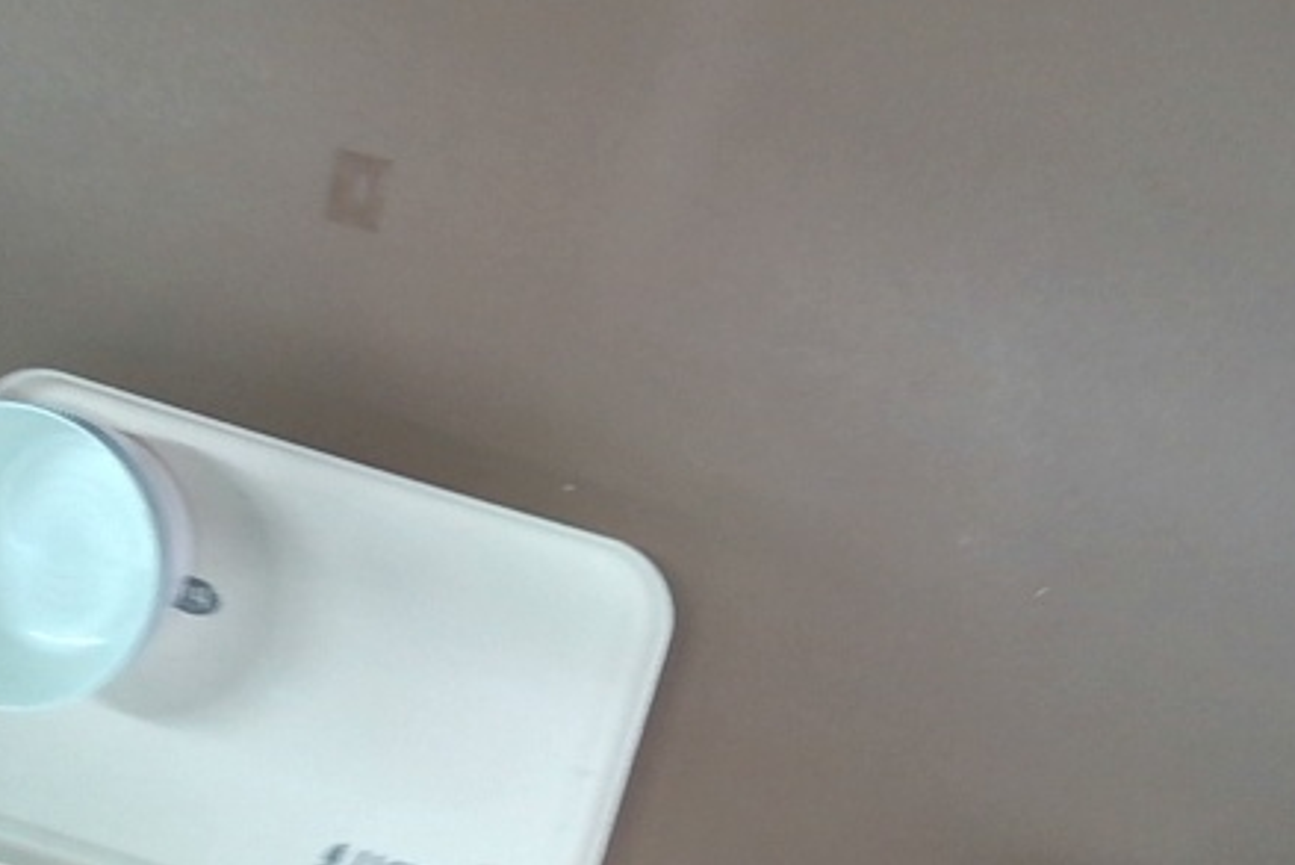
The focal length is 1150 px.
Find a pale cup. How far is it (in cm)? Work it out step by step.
Pixel: (7, 550)
Endpoints: (10, 402), (10, 707)
Apparent size = 707 - 402 = 305 px
Actual size ~ 12.0 cm
Depth = focal length * actual size / apparent size = 1150 * 12.0 / 305 = 45.2 cm
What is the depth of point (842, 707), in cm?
48.4
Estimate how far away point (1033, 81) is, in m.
0.447
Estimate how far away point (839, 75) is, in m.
0.451
